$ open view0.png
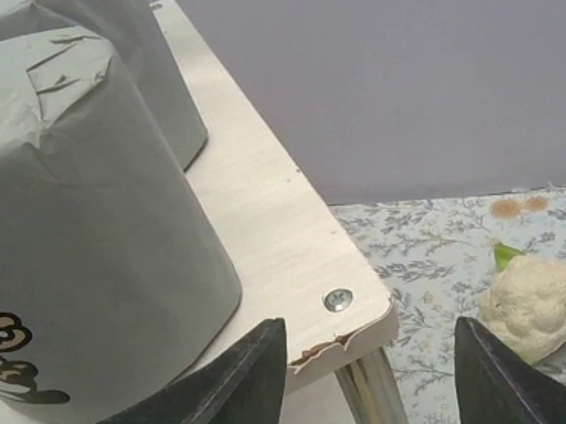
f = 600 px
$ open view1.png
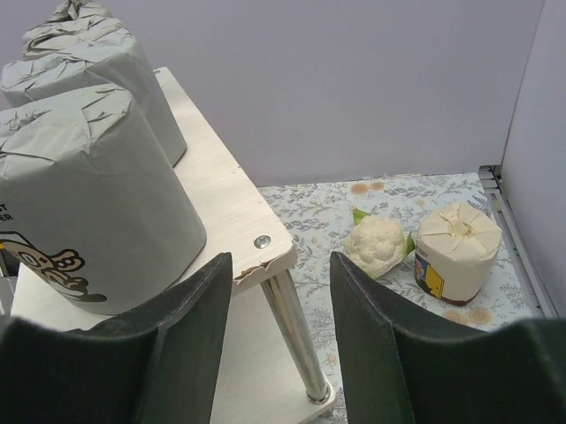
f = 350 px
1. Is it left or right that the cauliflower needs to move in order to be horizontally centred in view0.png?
left
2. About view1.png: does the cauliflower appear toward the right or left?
right
